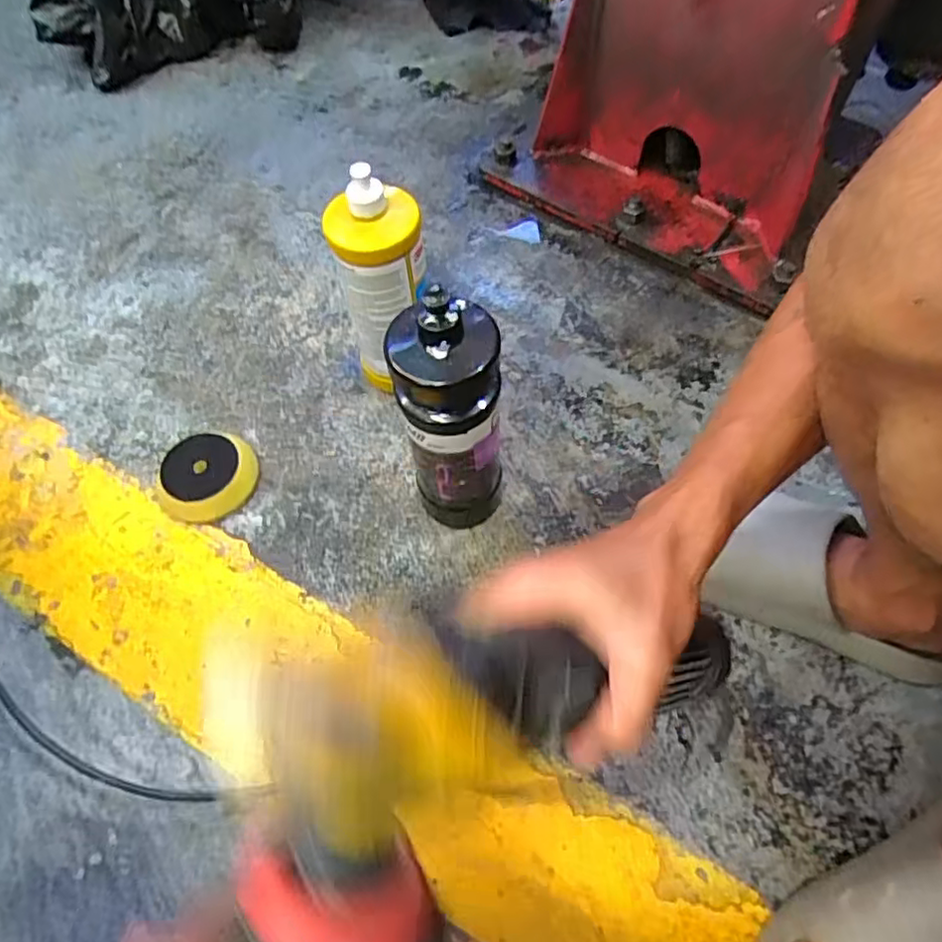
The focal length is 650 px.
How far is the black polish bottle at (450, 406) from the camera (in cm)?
53.8
